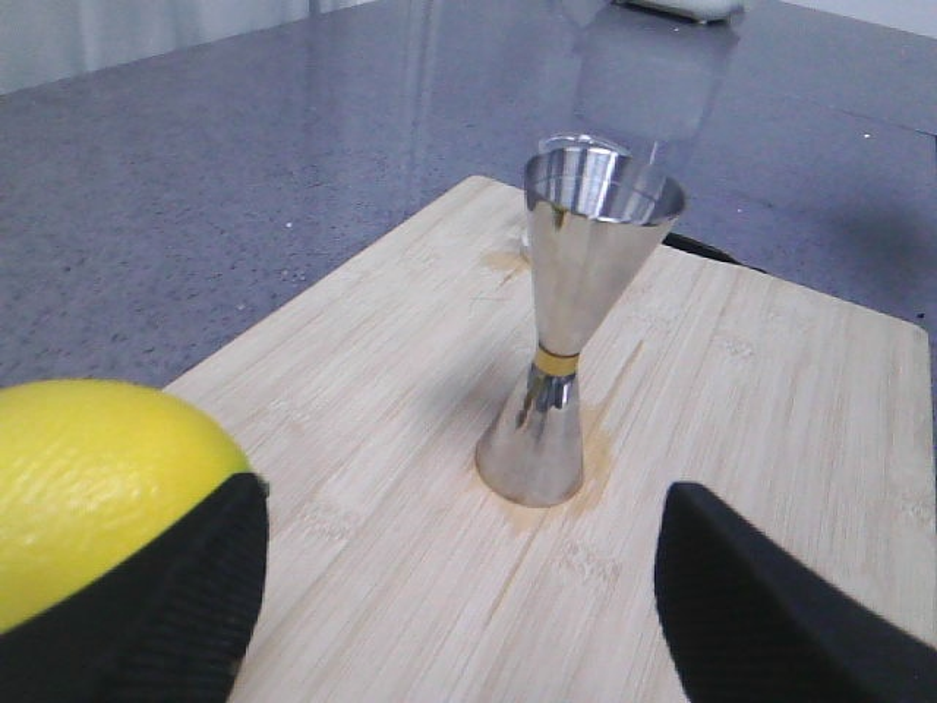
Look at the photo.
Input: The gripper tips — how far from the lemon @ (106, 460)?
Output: 9.5 centimetres
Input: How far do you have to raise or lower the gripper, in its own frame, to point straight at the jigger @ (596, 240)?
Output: Up: 2.3 centimetres
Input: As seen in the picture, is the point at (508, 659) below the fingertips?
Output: Yes
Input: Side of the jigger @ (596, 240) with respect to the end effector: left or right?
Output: Right
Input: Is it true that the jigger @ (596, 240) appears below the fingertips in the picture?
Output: No
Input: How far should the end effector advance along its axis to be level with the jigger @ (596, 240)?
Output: 9.5 centimetres
